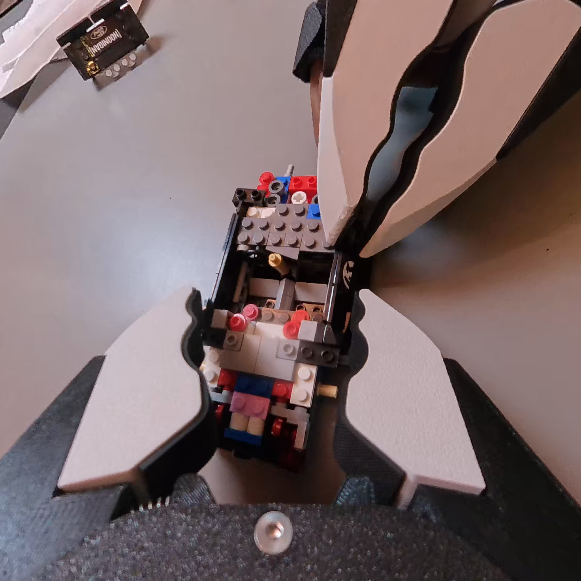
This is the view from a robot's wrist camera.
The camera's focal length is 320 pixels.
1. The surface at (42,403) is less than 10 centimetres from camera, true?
No
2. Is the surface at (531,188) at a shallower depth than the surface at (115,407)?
No
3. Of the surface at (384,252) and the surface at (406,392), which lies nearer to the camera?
Of the two, the surface at (384,252) and the surface at (406,392), the one nearest the camera is the surface at (406,392).
